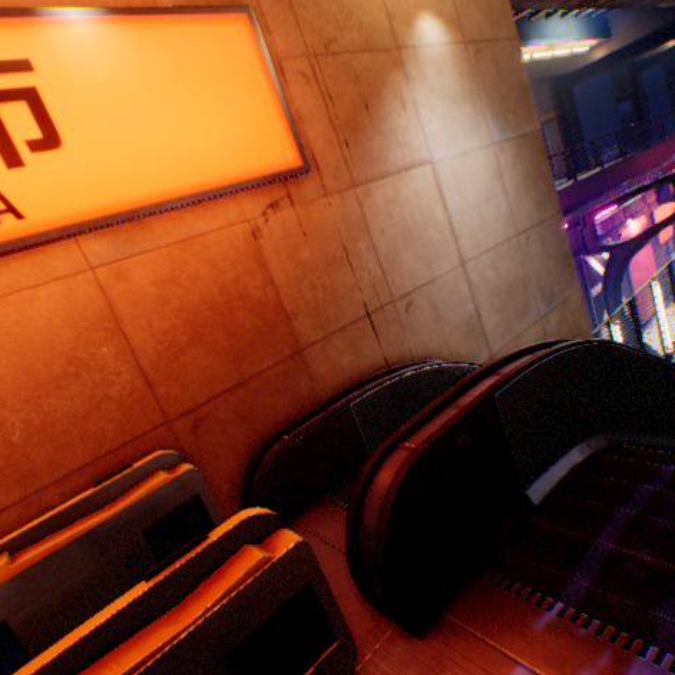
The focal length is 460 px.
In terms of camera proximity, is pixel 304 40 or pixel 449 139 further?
pixel 449 139

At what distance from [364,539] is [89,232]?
128 inches

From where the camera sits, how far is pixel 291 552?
2.30 metres

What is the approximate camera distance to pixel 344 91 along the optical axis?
5526mm

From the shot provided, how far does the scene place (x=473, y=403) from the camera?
3.10 metres

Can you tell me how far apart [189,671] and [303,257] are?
392 centimetres

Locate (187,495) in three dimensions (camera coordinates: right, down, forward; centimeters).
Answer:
(-119, 126, 378)

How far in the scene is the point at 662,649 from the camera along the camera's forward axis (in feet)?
6.96

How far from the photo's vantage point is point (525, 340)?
24.5 feet

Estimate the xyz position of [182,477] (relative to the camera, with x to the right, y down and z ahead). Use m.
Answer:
(-1.21, 1.11, 3.77)

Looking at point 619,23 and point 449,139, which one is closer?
point 449,139

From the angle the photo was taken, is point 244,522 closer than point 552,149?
Yes

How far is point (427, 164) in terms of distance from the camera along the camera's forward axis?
6.28 meters

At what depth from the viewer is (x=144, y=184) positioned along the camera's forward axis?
4.10 metres

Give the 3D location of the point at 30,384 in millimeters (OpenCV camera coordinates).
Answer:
(-2392, 367, 3814)

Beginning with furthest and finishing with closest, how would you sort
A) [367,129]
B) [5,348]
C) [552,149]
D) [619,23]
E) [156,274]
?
[552,149]
[619,23]
[367,129]
[156,274]
[5,348]

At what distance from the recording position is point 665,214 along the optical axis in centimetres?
2051

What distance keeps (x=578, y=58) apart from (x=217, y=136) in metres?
35.4

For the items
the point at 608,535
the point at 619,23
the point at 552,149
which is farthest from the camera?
the point at 552,149

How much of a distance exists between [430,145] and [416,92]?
2.35 feet

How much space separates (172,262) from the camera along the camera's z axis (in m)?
4.41

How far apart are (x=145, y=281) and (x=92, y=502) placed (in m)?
1.87

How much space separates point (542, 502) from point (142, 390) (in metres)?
3.48
